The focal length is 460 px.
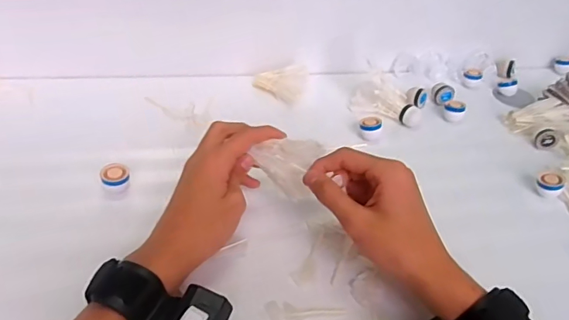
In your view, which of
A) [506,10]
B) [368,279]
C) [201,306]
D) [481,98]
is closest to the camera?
[201,306]

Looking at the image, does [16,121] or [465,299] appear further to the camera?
[16,121]

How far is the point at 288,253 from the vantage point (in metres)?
0.416

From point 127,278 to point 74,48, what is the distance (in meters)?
0.540

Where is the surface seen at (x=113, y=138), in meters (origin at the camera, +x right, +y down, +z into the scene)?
(-0.198, -0.025, 0.531)

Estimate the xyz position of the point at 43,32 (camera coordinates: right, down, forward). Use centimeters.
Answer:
(-36.5, -19.3, 69.4)

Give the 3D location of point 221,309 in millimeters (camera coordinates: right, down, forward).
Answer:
(-45, 106, 326)

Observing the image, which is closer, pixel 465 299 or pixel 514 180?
pixel 465 299

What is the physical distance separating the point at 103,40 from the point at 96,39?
11 millimetres

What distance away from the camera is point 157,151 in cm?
50.9

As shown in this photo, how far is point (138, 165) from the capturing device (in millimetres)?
491

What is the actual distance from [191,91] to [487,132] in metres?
0.386

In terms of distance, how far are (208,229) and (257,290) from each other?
0.068 metres

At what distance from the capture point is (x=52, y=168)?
49.3cm

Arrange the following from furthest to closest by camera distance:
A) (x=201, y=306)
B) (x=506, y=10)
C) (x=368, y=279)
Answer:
(x=506, y=10), (x=368, y=279), (x=201, y=306)

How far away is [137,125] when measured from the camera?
1.801 feet

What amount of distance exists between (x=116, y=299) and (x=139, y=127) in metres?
0.281

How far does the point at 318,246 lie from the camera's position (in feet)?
1.389

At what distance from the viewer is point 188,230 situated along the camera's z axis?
1.179 ft

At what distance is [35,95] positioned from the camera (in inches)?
22.64

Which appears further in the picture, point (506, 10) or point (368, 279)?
point (506, 10)

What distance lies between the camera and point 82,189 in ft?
1.539

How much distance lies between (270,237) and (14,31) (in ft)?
1.692
